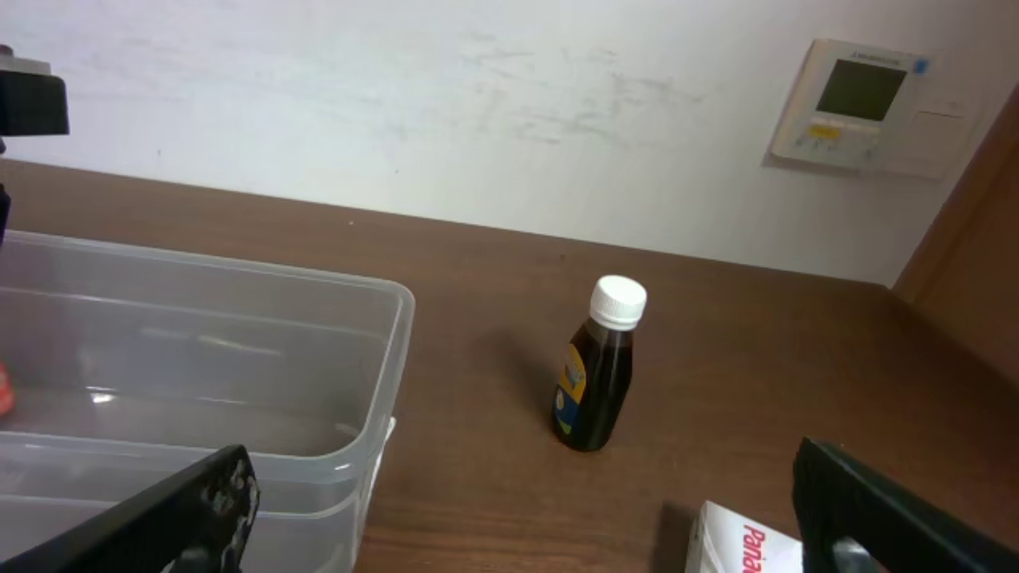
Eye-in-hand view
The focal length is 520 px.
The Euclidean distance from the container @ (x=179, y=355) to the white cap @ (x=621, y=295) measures 0.257 metres.
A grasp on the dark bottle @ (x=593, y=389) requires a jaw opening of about 0.039 metres.
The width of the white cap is 0.029 metres.
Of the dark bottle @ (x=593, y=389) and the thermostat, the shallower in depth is the dark bottle.
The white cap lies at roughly 0.294 metres from the camera.
